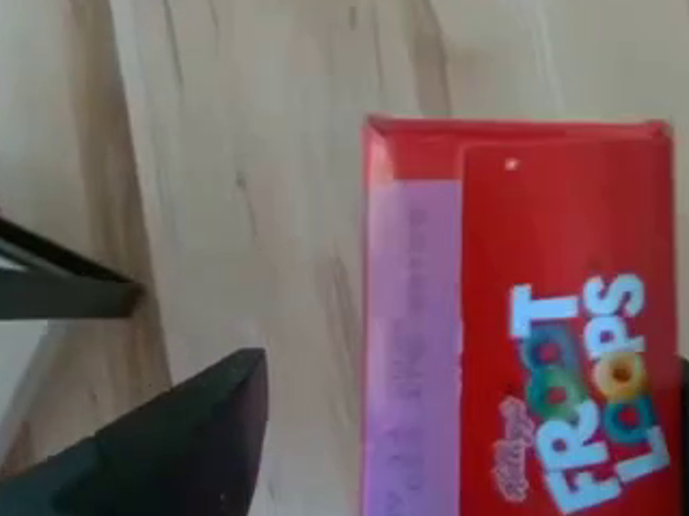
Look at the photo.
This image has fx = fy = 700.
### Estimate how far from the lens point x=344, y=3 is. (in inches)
8.6

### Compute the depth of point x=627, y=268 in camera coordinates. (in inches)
3.3

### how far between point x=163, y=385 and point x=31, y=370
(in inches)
1.8

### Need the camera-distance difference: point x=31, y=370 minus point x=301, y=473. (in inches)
-1.4

